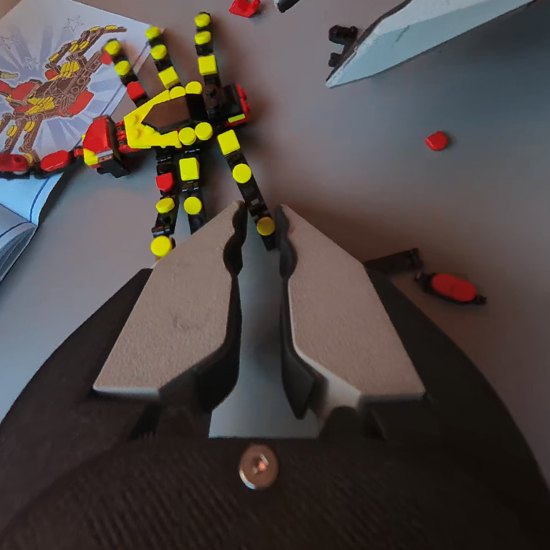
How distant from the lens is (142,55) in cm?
17.5

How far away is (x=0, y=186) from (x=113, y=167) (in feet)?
0.22

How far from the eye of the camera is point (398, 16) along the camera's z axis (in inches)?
3.92

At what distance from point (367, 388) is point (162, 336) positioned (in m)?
0.04

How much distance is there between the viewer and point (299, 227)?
113 millimetres

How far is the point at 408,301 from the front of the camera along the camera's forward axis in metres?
0.09

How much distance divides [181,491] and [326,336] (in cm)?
4.1

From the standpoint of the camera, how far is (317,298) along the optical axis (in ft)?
0.29

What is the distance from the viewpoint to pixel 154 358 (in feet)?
0.24

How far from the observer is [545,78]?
5.97 inches

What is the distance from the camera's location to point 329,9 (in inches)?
6.60

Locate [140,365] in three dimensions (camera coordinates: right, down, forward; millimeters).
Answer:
(-28, 18, 70)

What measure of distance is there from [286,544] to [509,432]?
1.71 inches

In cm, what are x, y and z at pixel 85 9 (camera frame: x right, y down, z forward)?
(-12.0, -16.8, 18.3)

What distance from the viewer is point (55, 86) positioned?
0.17 m

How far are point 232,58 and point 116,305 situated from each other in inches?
6.14

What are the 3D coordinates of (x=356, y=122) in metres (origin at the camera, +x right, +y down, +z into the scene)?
(0.041, -0.078, 0.158)
